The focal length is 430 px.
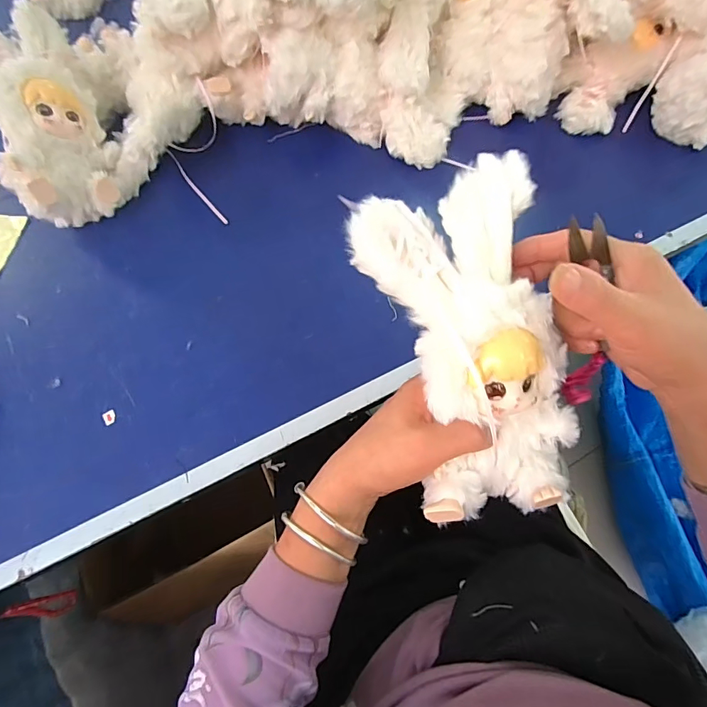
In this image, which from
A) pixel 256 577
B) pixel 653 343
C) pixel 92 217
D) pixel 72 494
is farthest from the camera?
pixel 92 217

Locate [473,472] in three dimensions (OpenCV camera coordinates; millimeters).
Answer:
(81, 81, 288)

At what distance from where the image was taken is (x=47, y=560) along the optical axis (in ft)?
1.159

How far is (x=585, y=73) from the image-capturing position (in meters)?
0.521

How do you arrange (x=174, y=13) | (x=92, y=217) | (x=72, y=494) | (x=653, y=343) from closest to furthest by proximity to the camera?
(x=653, y=343), (x=72, y=494), (x=174, y=13), (x=92, y=217)

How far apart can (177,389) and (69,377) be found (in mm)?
109

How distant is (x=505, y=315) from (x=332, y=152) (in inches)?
14.22

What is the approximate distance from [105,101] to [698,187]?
0.685 metres

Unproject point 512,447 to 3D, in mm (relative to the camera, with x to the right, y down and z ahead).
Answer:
(107, 64, 287)

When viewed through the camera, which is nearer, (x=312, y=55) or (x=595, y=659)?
(x=595, y=659)

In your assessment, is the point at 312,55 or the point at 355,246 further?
the point at 312,55

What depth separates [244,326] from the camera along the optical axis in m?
0.430

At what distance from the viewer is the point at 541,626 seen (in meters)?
0.304

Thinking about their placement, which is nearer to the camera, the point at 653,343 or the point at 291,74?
the point at 653,343

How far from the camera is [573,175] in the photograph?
0.502 metres

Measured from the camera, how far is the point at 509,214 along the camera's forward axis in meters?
0.276

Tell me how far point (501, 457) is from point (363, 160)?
380 mm

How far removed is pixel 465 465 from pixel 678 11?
50.9cm

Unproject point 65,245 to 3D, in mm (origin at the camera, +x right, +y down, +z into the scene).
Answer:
(-320, -119, 485)

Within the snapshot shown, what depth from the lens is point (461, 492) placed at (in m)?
0.282

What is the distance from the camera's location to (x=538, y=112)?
503mm

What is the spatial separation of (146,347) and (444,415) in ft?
1.010

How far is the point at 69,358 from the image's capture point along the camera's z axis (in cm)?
42.8
